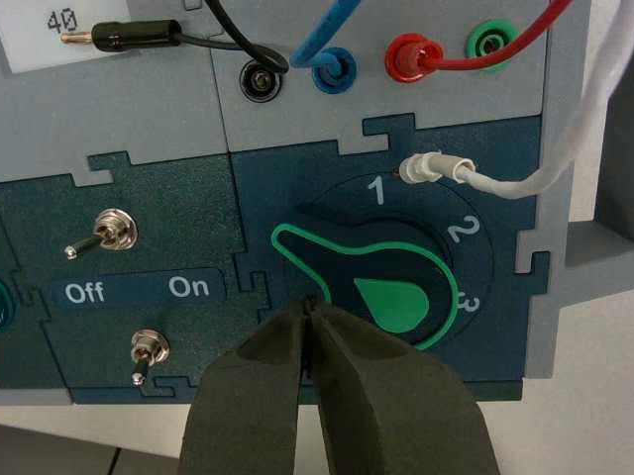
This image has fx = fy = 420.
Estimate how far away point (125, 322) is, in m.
0.179
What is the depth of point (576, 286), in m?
0.145
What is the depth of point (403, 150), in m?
0.137
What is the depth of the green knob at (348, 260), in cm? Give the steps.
Real size ≈ 6.3 cm
Opposite edges: (281, 225), (456, 316)
Size in the image = √((456 - 281)² + (316 - 225)²) = 197 px
Distance = focal length · real size / size in the image = 420 · 6.3 / 197 = 13.4 cm
